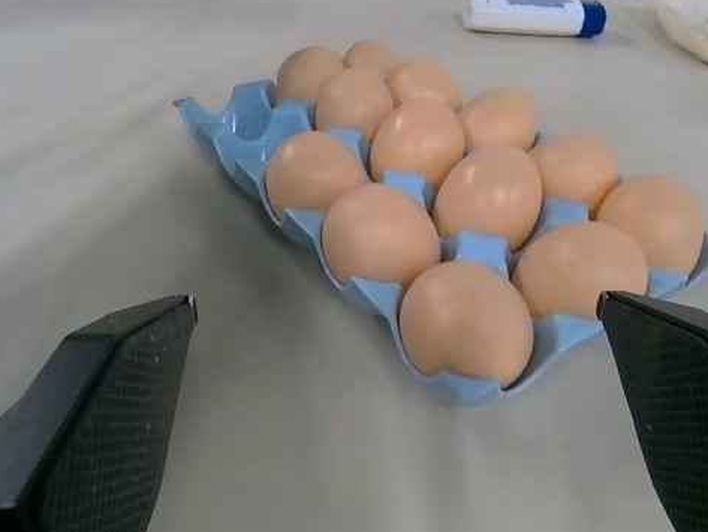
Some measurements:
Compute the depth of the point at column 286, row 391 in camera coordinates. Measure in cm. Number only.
20.6
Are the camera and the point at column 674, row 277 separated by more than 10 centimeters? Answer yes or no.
yes
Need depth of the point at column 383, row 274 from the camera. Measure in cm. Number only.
21.2
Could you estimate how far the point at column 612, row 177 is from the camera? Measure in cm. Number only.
25.4
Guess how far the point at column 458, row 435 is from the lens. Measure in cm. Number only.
19.6
